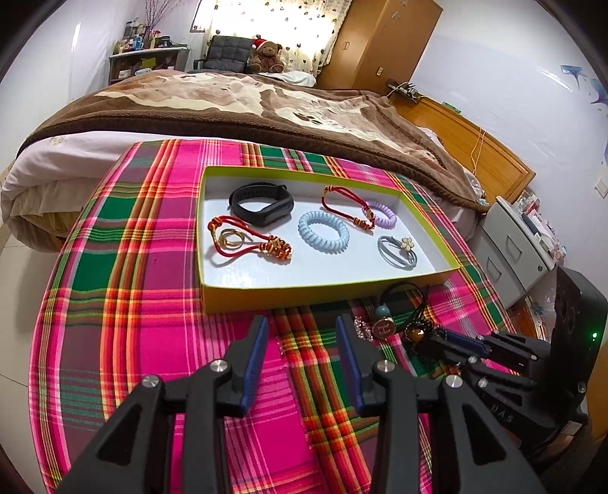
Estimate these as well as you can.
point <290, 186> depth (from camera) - 0.261 m
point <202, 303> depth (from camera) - 0.150 m
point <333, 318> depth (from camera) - 0.182 m
